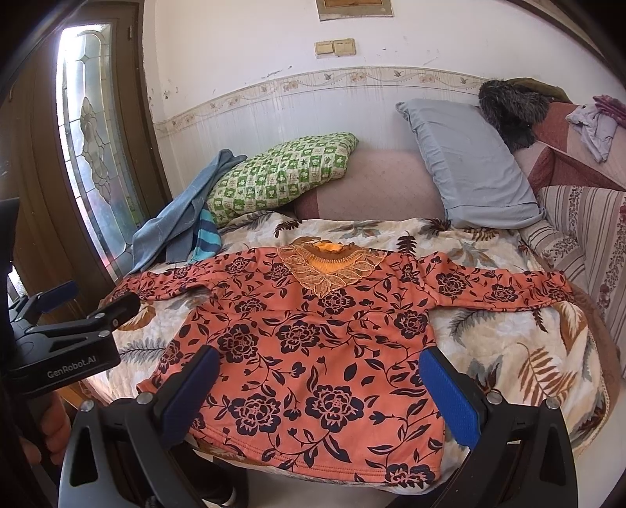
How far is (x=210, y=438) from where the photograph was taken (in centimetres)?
27.6

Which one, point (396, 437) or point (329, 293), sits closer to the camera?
point (396, 437)

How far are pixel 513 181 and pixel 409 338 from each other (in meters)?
0.653

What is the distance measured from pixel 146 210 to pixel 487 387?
1.526 meters

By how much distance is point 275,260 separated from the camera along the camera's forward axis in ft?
1.986

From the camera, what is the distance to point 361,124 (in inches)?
34.65

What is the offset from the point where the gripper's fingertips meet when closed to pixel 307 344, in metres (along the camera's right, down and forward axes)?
(-0.017, 0.075, 0.247)

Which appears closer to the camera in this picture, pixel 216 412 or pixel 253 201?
pixel 216 412

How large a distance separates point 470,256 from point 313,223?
1.600 feet

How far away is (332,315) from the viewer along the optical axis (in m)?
0.447

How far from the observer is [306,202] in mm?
827

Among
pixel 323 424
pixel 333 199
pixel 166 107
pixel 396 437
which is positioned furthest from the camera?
pixel 166 107

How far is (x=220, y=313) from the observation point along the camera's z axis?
1.462ft

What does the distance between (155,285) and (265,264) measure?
0.341 meters

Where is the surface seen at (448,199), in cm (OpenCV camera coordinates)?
(38.6, -22.2, 60.7)

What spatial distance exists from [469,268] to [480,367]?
0.285 m

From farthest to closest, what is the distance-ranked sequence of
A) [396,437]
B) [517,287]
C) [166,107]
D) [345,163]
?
[166,107] → [345,163] → [517,287] → [396,437]

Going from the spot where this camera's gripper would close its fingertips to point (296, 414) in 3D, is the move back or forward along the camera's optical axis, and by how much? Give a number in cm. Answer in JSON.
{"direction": "forward", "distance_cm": 16.5}

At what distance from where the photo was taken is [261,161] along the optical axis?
791 mm

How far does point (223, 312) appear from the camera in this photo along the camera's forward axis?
1.562ft

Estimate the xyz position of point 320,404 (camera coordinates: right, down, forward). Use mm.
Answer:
(4, 181, 302)

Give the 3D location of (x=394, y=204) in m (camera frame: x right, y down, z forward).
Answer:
(0.260, -0.238, 0.756)

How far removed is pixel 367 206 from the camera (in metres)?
0.779

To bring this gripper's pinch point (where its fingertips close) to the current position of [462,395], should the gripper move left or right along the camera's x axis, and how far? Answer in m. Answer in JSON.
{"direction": "right", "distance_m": 0.054}

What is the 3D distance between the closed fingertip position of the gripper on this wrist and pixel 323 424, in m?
0.223

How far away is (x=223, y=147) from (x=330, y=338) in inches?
45.00

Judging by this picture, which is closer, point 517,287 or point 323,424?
point 323,424
